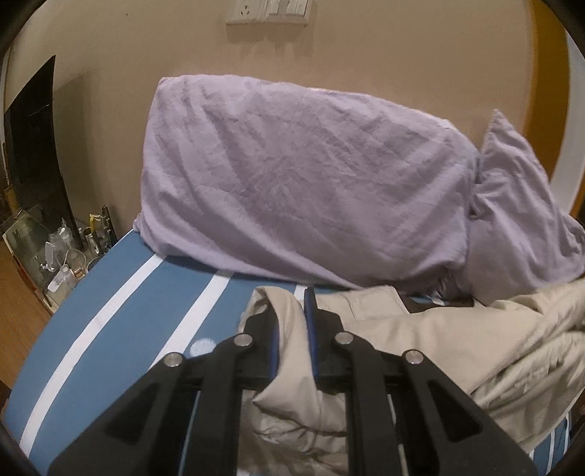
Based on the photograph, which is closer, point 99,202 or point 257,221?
point 257,221

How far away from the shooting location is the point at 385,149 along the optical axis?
0.283 meters

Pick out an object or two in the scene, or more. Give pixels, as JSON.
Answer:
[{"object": "large beige garment", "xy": [423, 342]}]

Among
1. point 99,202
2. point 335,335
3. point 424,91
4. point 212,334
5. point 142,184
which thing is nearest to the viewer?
point 335,335

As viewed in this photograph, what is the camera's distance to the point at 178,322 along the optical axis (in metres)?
0.275

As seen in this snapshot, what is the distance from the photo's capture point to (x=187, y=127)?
0.310 metres

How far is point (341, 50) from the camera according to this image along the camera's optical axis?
300 millimetres

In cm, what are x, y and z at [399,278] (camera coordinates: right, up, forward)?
(18.1, -6.7, 35.2)

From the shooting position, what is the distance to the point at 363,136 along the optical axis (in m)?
0.278

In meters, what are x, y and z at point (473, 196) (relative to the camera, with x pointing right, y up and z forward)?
(0.326, 0.077, 0.315)

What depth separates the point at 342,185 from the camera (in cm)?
29.7

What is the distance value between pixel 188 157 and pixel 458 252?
0.464 meters

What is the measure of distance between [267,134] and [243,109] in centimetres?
5.5

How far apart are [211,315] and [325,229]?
0.203 meters

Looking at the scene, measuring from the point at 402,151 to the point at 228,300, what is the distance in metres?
0.334

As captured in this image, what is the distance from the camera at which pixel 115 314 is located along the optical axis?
0.824 feet

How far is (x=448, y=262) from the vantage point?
320mm

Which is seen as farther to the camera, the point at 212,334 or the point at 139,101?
the point at 139,101
